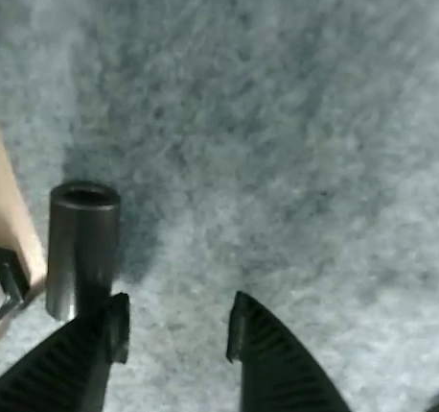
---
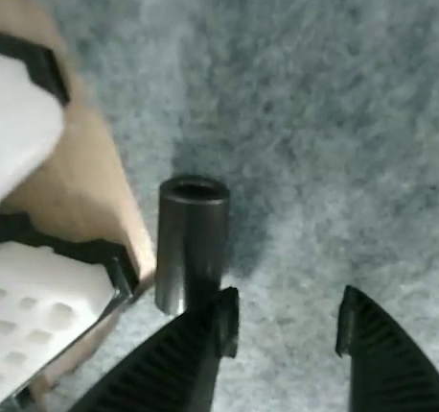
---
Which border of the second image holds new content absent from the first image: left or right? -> left
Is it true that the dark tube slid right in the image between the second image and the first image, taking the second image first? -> no
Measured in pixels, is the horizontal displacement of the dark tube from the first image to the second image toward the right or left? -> right
